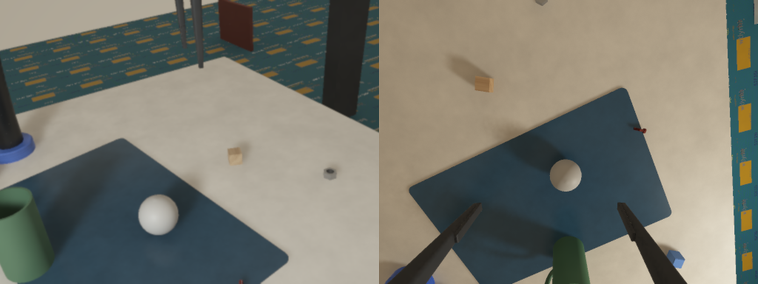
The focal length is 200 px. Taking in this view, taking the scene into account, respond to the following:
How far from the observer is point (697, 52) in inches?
13.55

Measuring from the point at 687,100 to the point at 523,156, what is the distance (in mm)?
322

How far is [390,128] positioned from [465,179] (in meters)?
0.154

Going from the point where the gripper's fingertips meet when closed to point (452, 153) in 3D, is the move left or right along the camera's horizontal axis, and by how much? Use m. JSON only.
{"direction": "left", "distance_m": 0.202}

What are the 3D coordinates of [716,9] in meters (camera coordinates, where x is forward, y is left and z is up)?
(0.329, -0.247, 0.222)

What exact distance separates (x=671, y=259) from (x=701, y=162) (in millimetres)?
225

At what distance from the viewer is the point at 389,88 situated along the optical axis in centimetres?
32.9

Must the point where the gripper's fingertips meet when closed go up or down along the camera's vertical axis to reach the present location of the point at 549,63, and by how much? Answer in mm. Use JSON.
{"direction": "up", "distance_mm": 174}

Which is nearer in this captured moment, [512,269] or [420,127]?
[420,127]

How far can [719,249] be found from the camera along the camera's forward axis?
45.7cm

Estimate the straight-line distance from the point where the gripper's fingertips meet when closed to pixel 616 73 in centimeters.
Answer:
28.8

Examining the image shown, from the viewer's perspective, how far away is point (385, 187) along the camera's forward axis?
0.372m

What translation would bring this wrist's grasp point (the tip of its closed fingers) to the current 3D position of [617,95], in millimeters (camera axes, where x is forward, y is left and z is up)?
(227, -100, 123)

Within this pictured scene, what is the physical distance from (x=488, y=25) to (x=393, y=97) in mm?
201

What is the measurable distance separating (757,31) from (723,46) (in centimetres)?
123.8

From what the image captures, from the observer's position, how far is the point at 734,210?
1.443 metres

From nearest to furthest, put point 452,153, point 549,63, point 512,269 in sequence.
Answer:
point 549,63 → point 452,153 → point 512,269

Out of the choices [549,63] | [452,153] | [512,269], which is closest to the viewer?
[549,63]

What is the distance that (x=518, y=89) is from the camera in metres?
0.342

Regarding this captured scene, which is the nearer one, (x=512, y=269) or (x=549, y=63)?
(x=549, y=63)

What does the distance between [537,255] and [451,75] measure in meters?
0.394

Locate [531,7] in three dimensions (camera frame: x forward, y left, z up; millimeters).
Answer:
(312, 58, 214)

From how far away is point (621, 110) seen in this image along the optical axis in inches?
14.16

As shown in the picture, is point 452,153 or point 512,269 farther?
point 512,269

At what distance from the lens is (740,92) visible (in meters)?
1.224

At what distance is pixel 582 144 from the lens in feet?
1.217

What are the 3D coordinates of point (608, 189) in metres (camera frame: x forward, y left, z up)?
(0.398, -0.081, -0.095)
